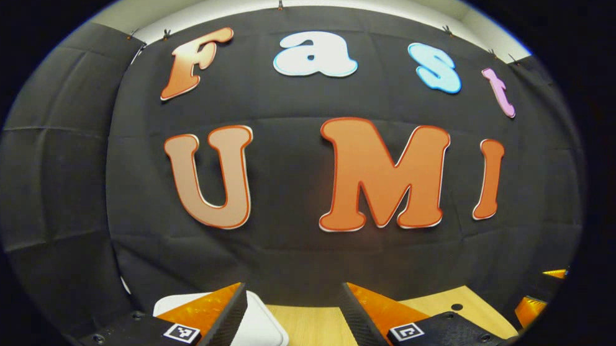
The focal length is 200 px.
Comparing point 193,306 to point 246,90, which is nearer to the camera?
point 193,306

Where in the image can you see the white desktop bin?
(258,341)

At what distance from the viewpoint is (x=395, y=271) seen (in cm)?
52.5

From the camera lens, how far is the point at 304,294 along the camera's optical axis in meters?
0.55

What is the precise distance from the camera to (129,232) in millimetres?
458

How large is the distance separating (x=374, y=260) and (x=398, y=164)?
0.33 metres

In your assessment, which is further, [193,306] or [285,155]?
[285,155]

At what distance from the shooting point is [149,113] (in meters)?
0.53

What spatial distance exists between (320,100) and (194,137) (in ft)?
1.28

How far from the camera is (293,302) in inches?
21.78

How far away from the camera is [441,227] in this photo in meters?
0.50

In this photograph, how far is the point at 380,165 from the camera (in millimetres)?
497

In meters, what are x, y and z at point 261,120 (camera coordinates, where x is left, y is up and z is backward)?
(0.126, 0.168, -0.524)

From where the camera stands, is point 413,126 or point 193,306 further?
point 413,126

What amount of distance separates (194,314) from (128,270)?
76.6 centimetres

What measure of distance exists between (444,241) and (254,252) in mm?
627

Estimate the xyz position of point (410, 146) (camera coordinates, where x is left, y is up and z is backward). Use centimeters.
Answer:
(-27.9, 8.9, -48.6)

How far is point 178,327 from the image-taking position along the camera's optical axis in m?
0.05
